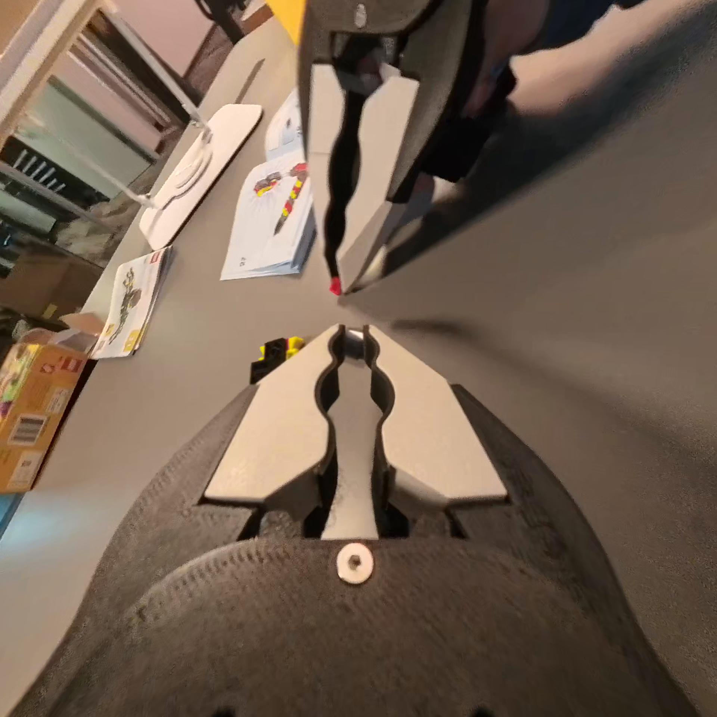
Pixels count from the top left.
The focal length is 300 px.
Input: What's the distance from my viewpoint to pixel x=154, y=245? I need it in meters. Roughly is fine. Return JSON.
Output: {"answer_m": 0.40}
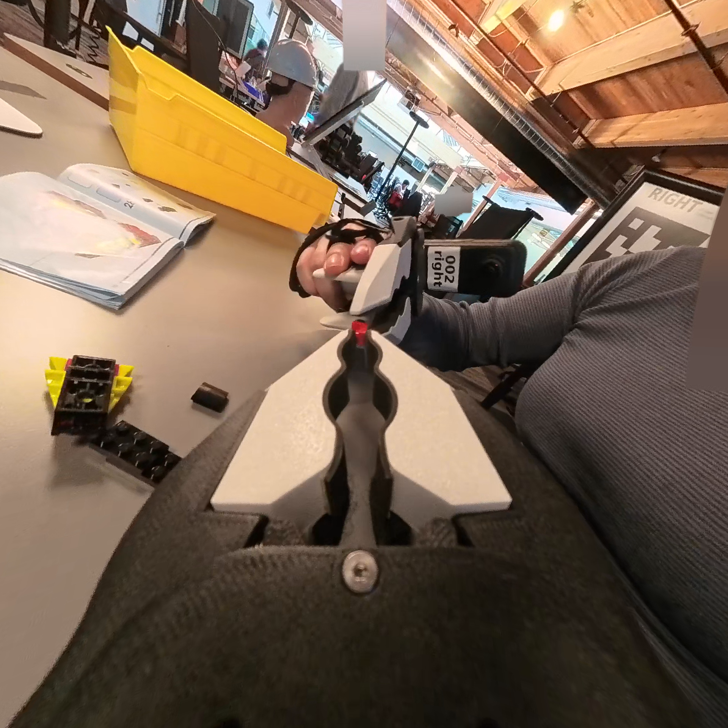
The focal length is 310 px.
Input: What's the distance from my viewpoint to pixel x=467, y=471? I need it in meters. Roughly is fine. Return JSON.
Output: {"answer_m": 0.07}
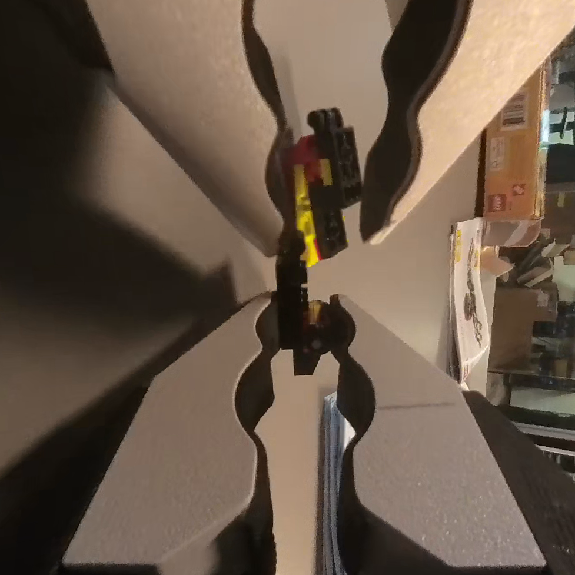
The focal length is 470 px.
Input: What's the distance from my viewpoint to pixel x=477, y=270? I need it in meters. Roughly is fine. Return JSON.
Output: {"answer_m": 0.45}
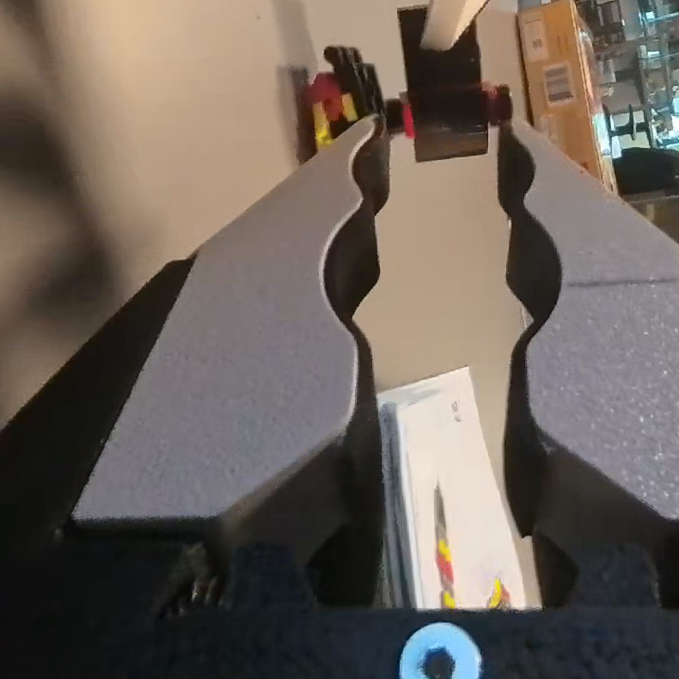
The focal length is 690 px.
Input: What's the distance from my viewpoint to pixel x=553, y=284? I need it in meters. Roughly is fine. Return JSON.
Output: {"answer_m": 0.09}
